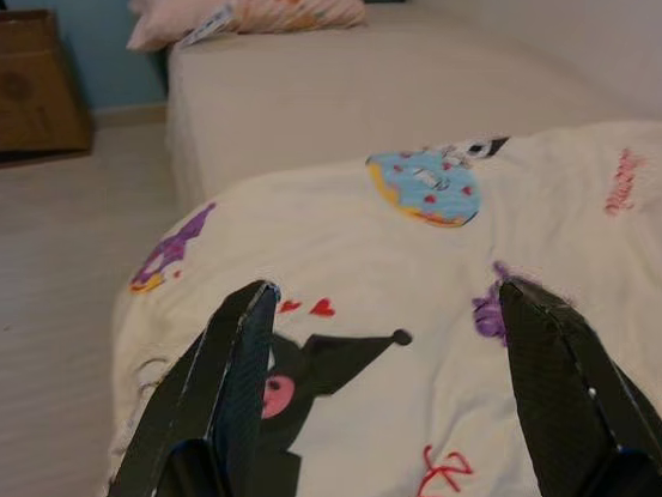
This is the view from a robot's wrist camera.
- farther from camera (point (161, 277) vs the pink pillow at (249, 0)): the pink pillow at (249, 0)
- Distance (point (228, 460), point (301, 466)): 31.5 cm
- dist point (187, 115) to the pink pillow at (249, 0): 63.1 cm
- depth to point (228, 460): 7.7 cm
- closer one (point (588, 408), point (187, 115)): point (588, 408)
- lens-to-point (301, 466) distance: 36.5 cm
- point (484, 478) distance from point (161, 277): 37.0 cm
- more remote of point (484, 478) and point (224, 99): point (224, 99)
